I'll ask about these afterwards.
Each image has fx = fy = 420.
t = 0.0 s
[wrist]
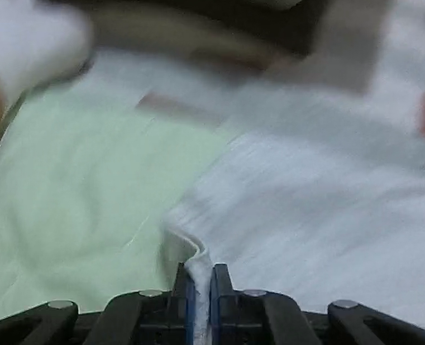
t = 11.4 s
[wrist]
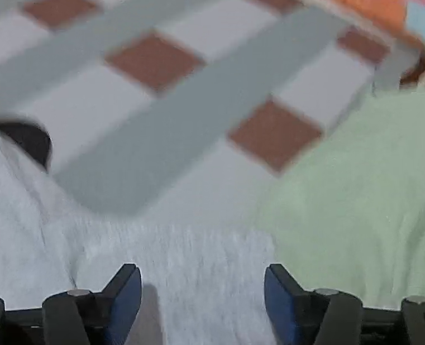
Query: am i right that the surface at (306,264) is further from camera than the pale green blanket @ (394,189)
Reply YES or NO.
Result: NO
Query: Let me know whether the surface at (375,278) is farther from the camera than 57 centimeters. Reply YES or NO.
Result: NO
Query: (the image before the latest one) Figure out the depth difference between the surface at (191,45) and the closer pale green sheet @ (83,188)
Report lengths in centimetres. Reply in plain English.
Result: by 13.7 centimeters
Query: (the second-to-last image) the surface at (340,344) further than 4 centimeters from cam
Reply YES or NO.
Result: YES
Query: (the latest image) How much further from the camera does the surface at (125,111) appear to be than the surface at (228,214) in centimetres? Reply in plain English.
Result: It's 4.6 centimeters farther away.
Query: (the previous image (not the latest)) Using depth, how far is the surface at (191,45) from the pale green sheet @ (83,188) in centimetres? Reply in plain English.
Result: It's about 18.9 centimeters.
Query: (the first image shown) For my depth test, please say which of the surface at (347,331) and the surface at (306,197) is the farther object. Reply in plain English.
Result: It's the surface at (306,197).
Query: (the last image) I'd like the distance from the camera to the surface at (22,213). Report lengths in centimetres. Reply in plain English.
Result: The camera is 24.9 centimeters from the surface at (22,213).
